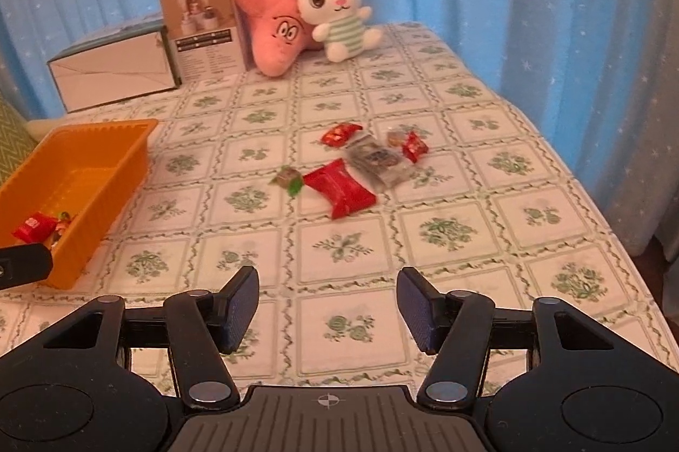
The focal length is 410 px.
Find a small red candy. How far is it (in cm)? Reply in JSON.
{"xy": [341, 132], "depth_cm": 49.9}
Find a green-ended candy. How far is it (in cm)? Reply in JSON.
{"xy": [288, 178], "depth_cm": 44.2}
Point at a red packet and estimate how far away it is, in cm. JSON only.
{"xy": [341, 189], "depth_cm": 39.8}
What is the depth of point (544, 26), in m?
0.801
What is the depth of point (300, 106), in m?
0.587
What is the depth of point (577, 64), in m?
0.862
